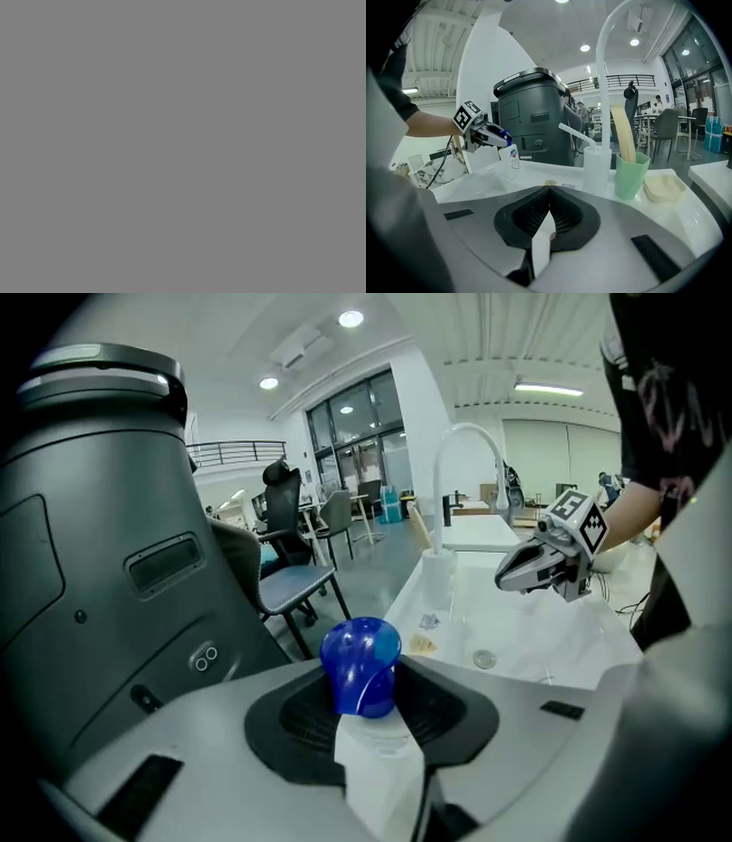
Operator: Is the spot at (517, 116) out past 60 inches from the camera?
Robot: No.
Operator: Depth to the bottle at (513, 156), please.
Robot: Approx. 11.1 inches.
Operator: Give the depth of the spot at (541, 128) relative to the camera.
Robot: Approx. 21.9 inches.
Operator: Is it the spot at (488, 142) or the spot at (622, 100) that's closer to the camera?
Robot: The spot at (488, 142).
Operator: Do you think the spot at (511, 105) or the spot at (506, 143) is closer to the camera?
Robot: The spot at (506, 143).
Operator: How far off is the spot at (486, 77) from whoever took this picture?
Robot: Approx. 19.9 inches.
